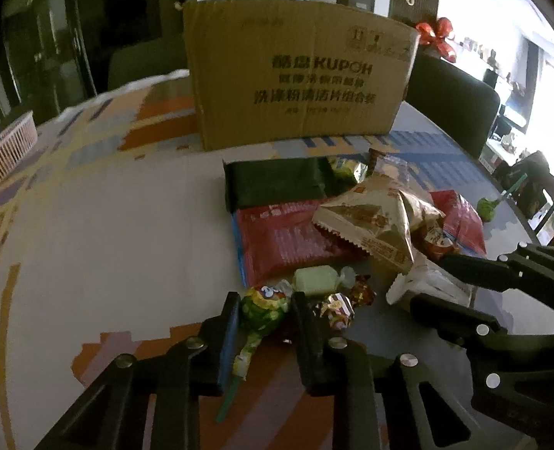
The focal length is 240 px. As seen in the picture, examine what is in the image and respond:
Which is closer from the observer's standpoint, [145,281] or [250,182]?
[145,281]

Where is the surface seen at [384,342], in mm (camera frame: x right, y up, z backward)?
(64, -67, -116)

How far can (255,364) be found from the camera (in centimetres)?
10.8

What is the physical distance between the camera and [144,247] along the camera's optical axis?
14.9 centimetres

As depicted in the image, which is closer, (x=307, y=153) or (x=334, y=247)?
(x=334, y=247)

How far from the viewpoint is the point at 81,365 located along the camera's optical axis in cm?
8.9

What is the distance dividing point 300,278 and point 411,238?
0.285ft

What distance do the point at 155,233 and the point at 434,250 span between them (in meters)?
0.202

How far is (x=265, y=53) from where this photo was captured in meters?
0.157

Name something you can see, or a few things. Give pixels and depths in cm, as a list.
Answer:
- red packet (284, 239): 14.1 cm
- dark green packet (276, 183): 17.7 cm
- brown cardboard box (299, 73): 18.0 cm
- patterned tablecloth (95, 227): 15.8 cm
- green-wrapped lollipop (262, 310): 10.5 cm

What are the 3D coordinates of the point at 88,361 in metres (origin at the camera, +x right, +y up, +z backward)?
(-0.116, -0.083, -0.092)

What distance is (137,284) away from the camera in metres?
0.130

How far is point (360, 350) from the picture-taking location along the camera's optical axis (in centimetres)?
7.0

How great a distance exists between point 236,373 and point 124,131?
0.332 m

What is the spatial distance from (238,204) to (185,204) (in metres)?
0.046

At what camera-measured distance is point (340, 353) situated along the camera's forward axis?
7.0cm

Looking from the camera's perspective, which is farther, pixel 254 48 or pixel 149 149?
pixel 149 149

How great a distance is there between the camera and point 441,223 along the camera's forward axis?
0.467 ft
